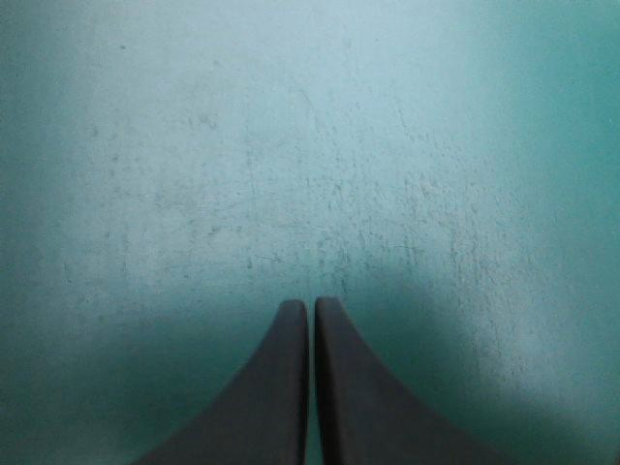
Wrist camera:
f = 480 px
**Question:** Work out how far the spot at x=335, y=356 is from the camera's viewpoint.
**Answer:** 8.8 centimeters

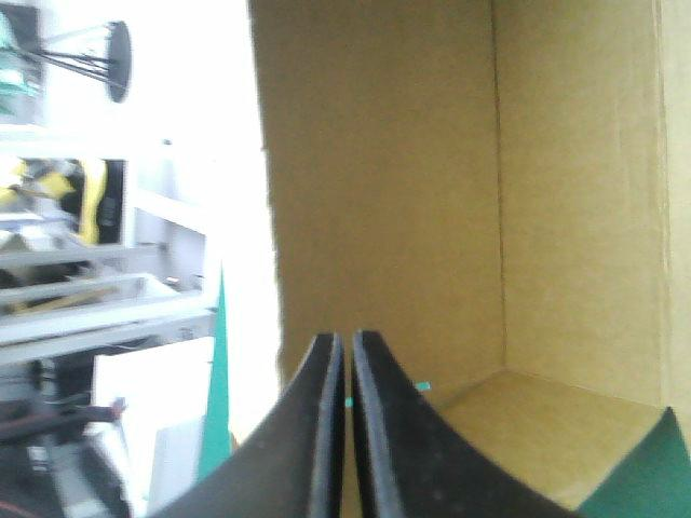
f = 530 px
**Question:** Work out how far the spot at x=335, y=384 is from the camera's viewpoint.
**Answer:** 9.4 centimeters

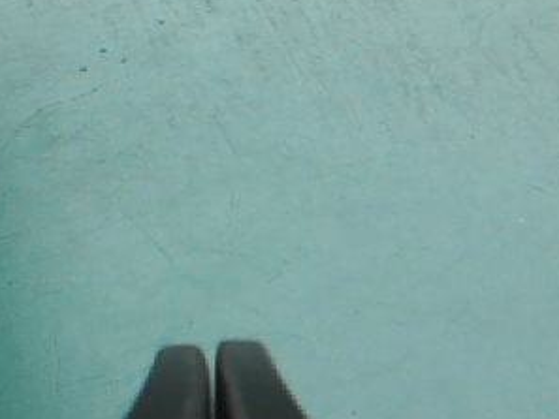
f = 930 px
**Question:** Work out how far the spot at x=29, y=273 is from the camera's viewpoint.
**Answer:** 31.5 centimeters

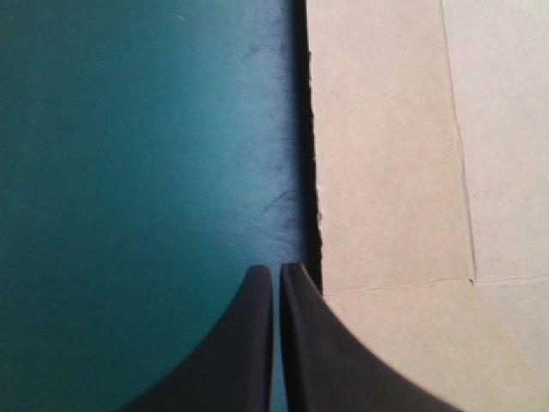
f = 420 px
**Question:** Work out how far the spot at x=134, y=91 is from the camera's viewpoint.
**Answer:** 24.9 centimeters

